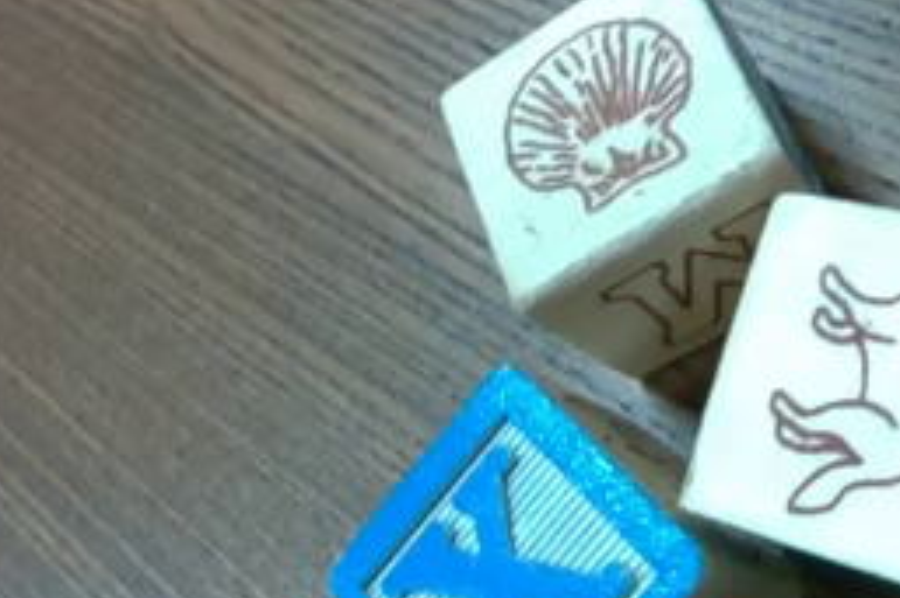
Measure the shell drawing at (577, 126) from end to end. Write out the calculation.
Real size ~ 2.0 cm
Edges: (513, 163), (690, 63)
Size in the image = sqrt((690 - 513)**2 + (163 - 63)**2) = 203 px
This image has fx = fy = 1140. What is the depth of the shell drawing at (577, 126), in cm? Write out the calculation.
Distance = focal length * real size / size in the image = 1140 * 2.0 / 203 = 11.2 cm
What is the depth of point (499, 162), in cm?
11.7
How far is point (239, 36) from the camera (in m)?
0.187
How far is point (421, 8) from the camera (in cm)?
17.0
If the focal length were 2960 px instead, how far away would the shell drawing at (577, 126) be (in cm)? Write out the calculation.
Distance = focal length * real size / size in the image = 2960 * 2.0 / 203 = 29.2 cm
